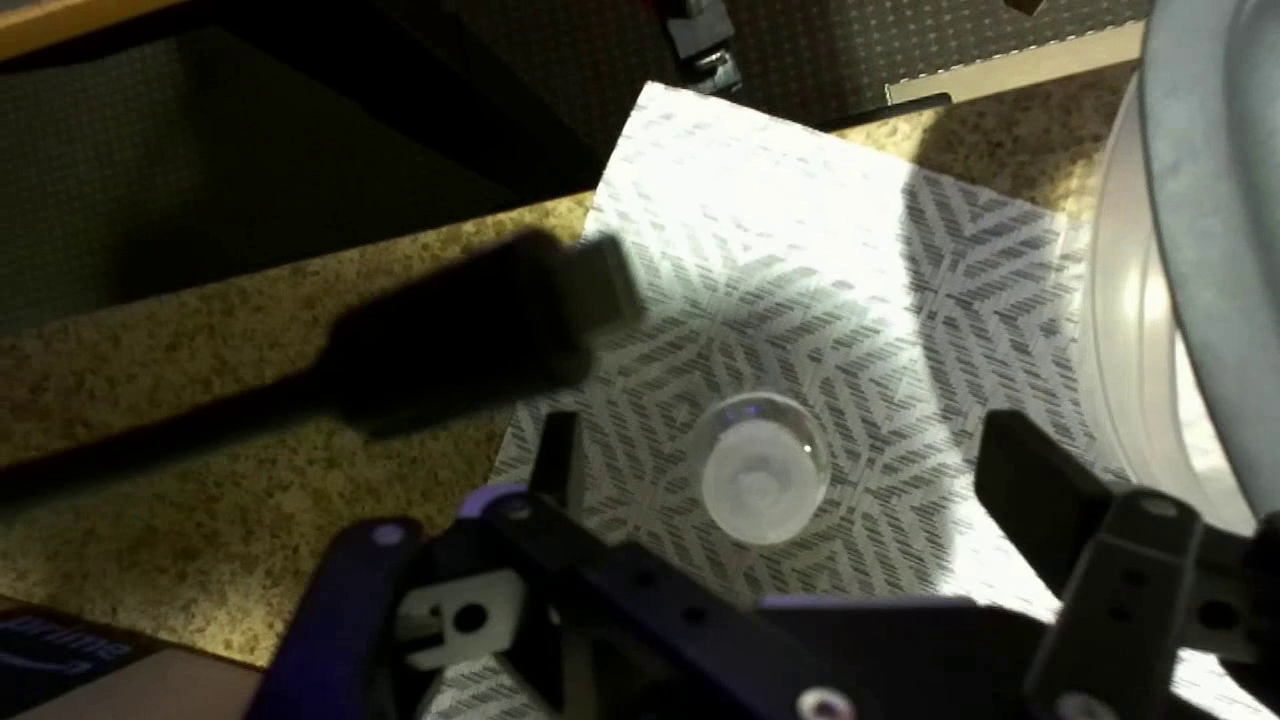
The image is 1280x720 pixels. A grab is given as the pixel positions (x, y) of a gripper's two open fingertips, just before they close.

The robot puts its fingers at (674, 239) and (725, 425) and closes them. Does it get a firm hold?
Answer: No

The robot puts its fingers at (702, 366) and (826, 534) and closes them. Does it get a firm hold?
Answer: Yes

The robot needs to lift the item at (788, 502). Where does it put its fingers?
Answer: [[742, 557], [777, 365]]

